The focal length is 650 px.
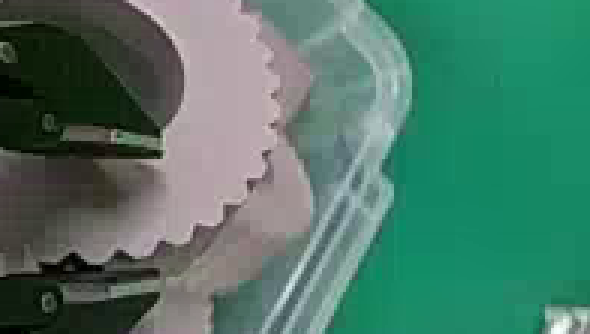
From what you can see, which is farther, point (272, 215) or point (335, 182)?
point (335, 182)

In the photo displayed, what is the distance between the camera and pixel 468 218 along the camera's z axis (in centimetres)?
56.4

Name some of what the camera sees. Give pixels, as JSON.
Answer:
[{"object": "gray ring", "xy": [227, 85]}]

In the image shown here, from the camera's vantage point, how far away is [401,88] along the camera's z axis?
1.209 feet

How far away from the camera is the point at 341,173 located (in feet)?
1.159

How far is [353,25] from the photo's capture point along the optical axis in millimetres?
365

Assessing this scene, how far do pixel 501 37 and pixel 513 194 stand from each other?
153 mm

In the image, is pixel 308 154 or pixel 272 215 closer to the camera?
pixel 272 215

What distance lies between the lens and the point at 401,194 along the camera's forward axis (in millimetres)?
536

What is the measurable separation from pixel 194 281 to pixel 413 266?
0.852ft

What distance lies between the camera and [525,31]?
2.067ft

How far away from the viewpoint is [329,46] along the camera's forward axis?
0.388 m

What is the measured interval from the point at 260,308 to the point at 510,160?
357mm

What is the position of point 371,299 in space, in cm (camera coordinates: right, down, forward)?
(6.1, 10.4, 50.7)

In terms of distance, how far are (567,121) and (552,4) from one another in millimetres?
125

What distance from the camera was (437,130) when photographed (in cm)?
56.3

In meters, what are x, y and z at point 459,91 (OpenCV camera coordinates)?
(0.149, -0.069, 0.580)

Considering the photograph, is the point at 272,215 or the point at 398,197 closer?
the point at 272,215
